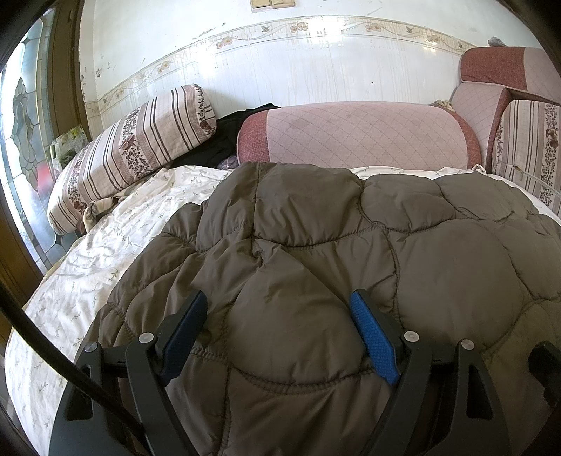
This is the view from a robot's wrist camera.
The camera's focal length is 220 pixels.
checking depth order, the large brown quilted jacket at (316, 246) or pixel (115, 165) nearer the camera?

large brown quilted jacket at (316, 246)

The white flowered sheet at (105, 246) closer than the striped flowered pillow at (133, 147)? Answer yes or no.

yes

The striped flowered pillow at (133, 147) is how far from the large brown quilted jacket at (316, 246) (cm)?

63.4

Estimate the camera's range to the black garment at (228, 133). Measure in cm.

61.5

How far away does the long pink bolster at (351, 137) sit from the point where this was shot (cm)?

49.2

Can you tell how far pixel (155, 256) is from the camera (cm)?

16.9

